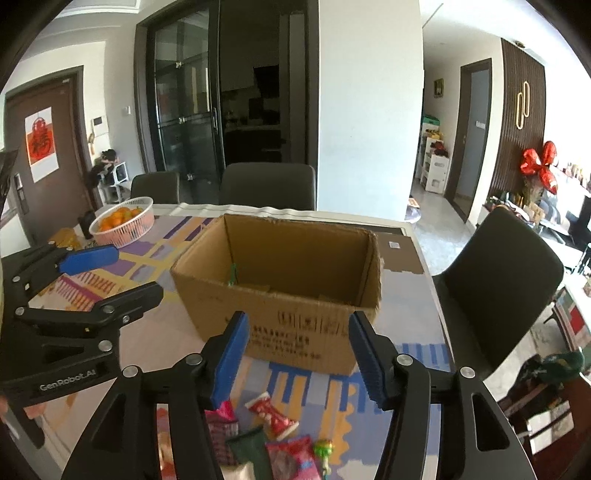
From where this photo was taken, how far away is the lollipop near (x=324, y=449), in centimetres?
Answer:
~17.9 cm
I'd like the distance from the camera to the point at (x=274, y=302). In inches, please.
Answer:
~8.0 in
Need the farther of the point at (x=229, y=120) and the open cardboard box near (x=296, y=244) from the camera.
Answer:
the point at (x=229, y=120)
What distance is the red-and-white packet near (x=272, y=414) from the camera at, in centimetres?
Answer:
~21.7 cm
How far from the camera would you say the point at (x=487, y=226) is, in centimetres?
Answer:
~54.1 cm
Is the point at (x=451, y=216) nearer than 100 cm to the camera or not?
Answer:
no
